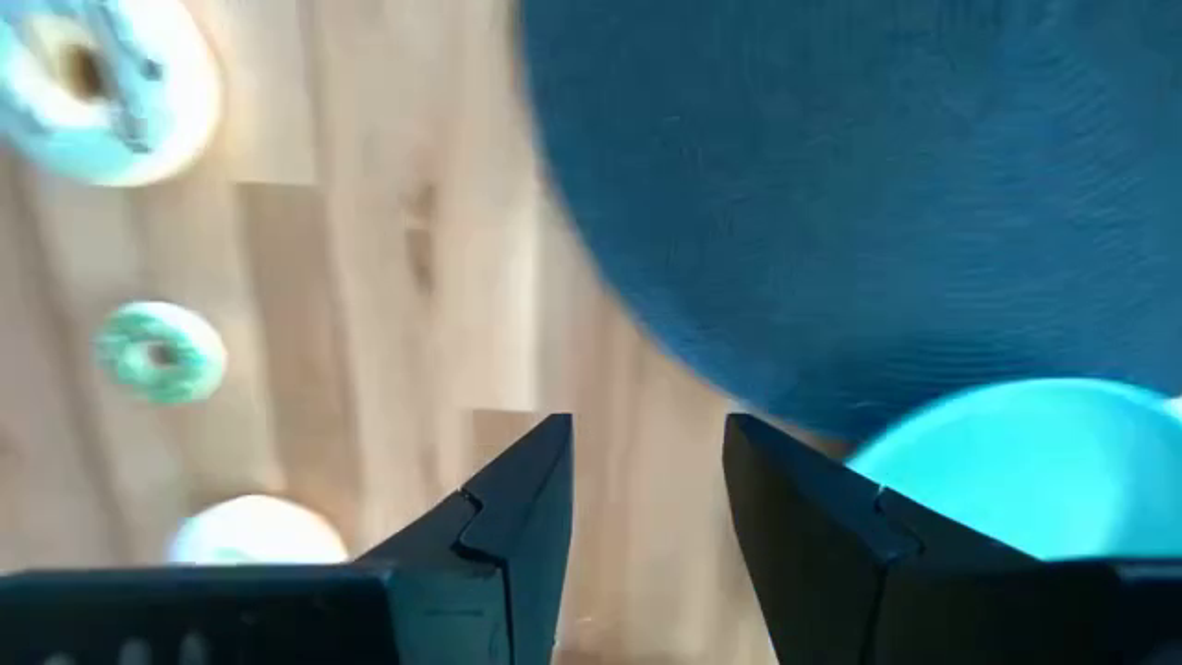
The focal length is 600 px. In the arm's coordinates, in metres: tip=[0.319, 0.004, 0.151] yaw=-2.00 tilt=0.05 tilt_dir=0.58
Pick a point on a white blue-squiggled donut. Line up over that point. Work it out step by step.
White blue-squiggled donut: pixel (108, 67)
Spot straight below the gripper: (644, 257)
Offset right in the picture ≈ -0.197 m
Offset up in the picture ≈ 0.073 m
Picture right, in the arm's axes = (cos(yaw), sin(yaw)) = (cos(-2.00), sin(-2.00)) = (-0.416, -0.909)
Picture up, in the arm's axes = (-sin(yaw), cos(yaw)) = (0.909, -0.416)
Move = offset right * picture right + offset up * picture up = -0.197 * (-0.416, -0.909) + 0.073 * (0.909, -0.416) = (0.148, 0.149) m
Target = tip + move = (0.319, 0.004) + (0.148, 0.149) = (0.467, 0.153) m
Length of the move = sqrt(0.148^2 + 0.149^2) = 0.210 m
Already lined up (within 0.02 m)? 0.210 >= 0.02, so no
